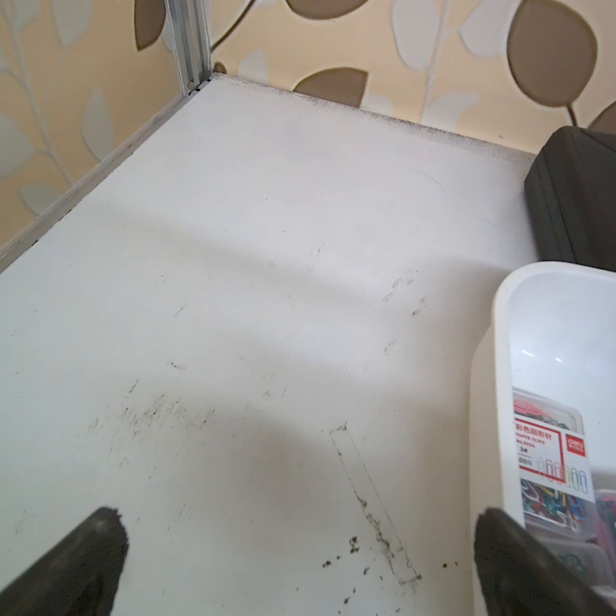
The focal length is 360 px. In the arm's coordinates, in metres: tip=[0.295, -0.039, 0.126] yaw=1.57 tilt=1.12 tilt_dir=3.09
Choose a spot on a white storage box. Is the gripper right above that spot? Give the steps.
White storage box: pixel (596, 339)
Where the gripper would land: (277, 570)
Error right in the image ≈ 0.205 m
Error up in the image ≈ 0.120 m
Image right, in the arm's axes = (cos(yaw), sin(yaw)) = (cos(1.57), sin(1.57)) = (0.001, 1.000)
Image up, in the arm's axes = (-sin(yaw), cos(yaw)) = (-1.000, 0.001)
Move = error right * image right + error up * image up = 0.205 * (0.001, 1.000) + 0.120 * (-1.000, 0.001) = (-0.120, 0.205) m
Target = tip + move = (0.295, -0.039) + (-0.120, 0.205) = (0.175, 0.166) m
Distance to move = sqrt((-0.120)^2 + 0.205^2) = 0.238 m
Lined up (within 0.02 m)? 0.238 >= 0.02, so no
